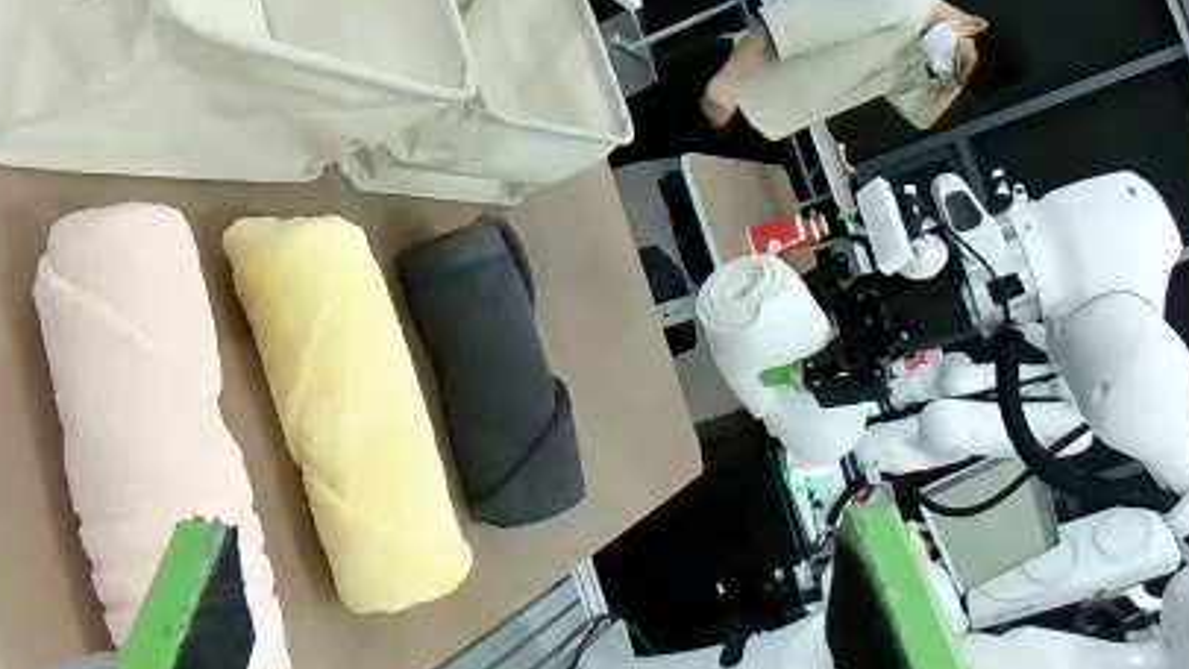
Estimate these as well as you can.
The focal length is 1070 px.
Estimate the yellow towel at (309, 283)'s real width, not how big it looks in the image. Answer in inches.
A gripper closing on the yellow towel at (309, 283) needs an opening of about 3.1 in.

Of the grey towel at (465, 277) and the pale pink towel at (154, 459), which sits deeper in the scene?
Comparing how far the grey towel at (465, 277) and the pale pink towel at (154, 459) are from the camera, the farther is the grey towel.

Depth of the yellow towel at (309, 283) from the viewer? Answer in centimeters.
The depth of the yellow towel at (309, 283) is 54.9 cm.

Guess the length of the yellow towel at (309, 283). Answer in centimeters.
Tip to tip, the yellow towel at (309, 283) measures about 21.2 cm.

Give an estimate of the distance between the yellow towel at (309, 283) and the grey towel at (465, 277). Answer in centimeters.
Measured in 3D, the distance from the yellow towel at (309, 283) to the grey towel at (465, 277) is 17.4 cm.

